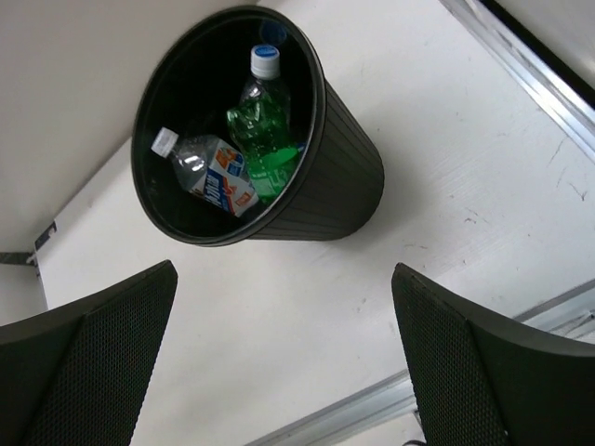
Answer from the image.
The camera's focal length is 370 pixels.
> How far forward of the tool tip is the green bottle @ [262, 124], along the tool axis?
24.9cm
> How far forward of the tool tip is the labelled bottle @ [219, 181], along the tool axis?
22.4cm
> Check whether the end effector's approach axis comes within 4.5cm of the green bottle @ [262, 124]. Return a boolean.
False
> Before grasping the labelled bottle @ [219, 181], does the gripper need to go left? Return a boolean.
True
